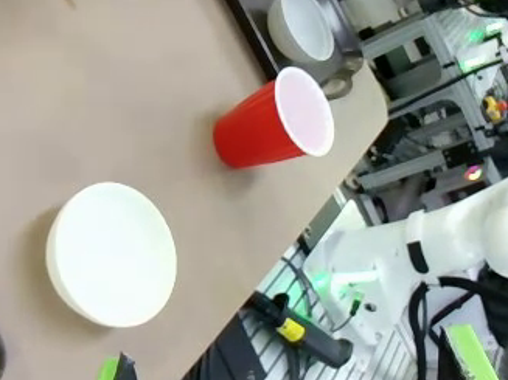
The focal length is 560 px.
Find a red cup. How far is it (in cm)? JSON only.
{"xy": [285, 123], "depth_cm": 54.4}
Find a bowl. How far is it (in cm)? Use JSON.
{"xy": [299, 27], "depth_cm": 74.4}
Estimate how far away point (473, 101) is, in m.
2.089
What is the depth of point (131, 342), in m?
0.453
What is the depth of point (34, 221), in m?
0.421
